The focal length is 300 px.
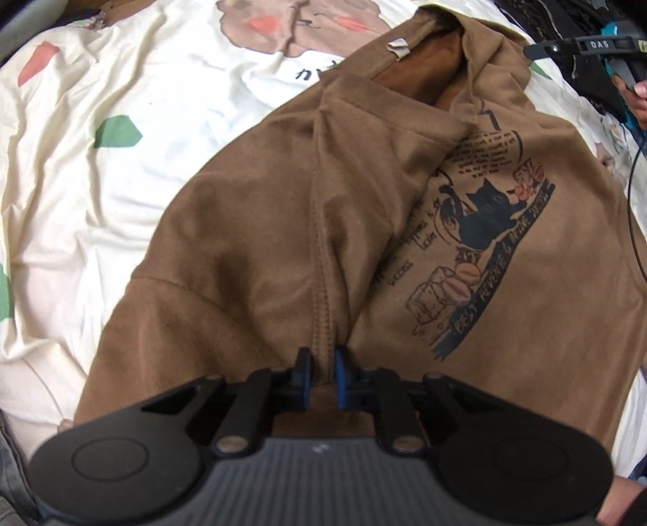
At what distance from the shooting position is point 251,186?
0.16m

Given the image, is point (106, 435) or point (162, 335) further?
point (162, 335)

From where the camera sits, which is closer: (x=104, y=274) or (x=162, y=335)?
(x=162, y=335)

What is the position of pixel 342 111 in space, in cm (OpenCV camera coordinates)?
(1.3, -10.4, 16.4)

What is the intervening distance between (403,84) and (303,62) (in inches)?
3.95

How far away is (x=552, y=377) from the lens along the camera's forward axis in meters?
0.17

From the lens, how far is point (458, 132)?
0.17 meters

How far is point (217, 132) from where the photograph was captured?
19.6cm

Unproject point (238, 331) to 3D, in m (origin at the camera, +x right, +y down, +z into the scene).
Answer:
(-0.041, 0.027, 0.142)

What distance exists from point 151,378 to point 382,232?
0.14 metres

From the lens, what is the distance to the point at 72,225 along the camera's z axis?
6.40 inches

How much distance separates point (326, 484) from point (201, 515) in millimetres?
24

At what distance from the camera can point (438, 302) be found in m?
0.17

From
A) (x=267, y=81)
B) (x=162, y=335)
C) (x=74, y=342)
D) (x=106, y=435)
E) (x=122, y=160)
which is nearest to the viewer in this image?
(x=106, y=435)

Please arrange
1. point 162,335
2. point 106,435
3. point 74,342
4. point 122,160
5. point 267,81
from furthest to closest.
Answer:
1. point 267,81
2. point 122,160
3. point 74,342
4. point 162,335
5. point 106,435

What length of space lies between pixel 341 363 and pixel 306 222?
8.1 cm

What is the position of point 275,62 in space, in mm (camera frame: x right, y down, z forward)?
(-42, -198, 217)

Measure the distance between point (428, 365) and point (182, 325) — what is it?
0.447ft

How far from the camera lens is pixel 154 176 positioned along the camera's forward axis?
0.600 feet

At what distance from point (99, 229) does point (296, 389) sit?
0.18 m

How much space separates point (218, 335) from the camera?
0.14m

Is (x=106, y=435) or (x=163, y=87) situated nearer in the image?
(x=106, y=435)

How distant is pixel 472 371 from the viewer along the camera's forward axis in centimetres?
16.5
